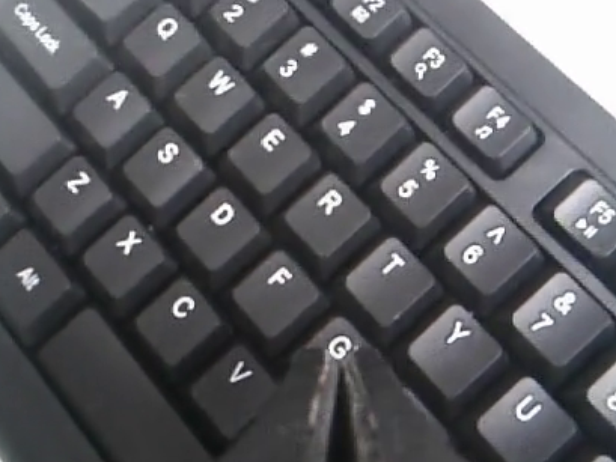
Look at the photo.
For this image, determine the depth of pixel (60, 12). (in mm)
Approximately 177 mm
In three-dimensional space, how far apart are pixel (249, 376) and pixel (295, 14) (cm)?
Approximately 8.1 cm
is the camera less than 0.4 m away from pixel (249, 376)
Yes
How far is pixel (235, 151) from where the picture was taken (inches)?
Approximately 6.4 in
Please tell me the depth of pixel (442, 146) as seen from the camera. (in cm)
Approximately 15.7 cm
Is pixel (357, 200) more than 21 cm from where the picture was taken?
No
